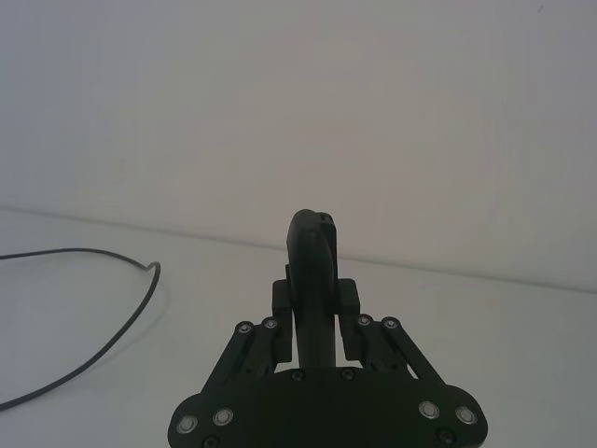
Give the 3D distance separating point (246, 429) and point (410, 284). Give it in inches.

13.8 in

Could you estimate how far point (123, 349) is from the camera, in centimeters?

31.8 cm

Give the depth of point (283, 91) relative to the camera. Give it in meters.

0.432 m

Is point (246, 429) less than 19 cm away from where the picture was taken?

Yep

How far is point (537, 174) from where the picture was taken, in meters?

0.394 m

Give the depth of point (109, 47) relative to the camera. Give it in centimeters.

47.0 cm

